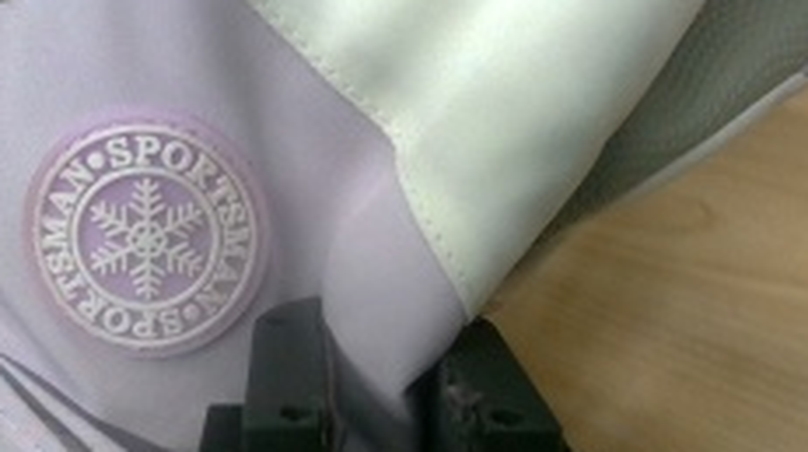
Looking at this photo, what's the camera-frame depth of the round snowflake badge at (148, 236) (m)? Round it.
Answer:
approximately 0.08 m
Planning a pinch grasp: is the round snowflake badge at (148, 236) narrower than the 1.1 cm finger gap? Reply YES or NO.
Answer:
NO
